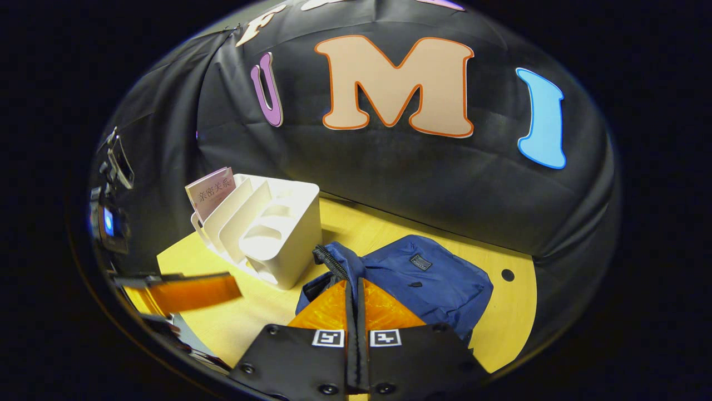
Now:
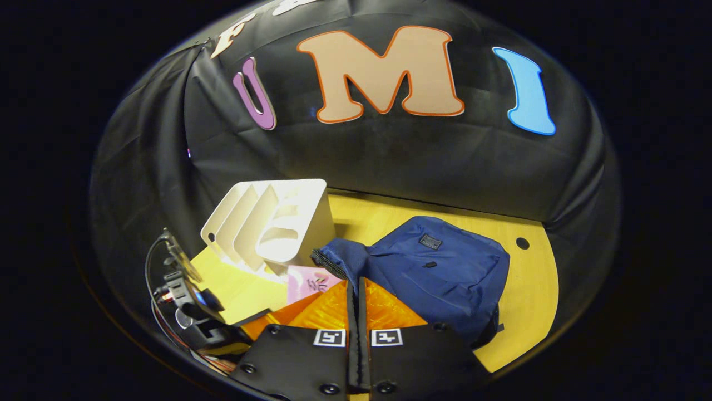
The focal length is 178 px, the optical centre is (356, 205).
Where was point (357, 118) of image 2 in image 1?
[362, 128]
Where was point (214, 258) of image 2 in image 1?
[200, 244]
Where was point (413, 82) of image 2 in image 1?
[424, 98]
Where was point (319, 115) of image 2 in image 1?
[324, 119]
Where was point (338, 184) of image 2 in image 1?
[334, 190]
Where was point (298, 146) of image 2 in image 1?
[301, 147]
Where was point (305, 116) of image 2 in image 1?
[311, 118]
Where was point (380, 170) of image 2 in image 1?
[377, 183]
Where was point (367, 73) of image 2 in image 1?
[379, 83]
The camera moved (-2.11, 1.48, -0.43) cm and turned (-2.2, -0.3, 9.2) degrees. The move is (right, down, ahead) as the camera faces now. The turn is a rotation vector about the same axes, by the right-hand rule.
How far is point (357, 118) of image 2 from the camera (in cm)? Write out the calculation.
Same point in image 1: (362, 128)
Lens distortion: too large to triangulate
Depth by eye ~ 40.7 cm
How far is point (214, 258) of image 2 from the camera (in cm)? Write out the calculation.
Same point in image 1: (200, 244)
Lens distortion: too large to triangulate
Depth by eye ~ 44.0 cm
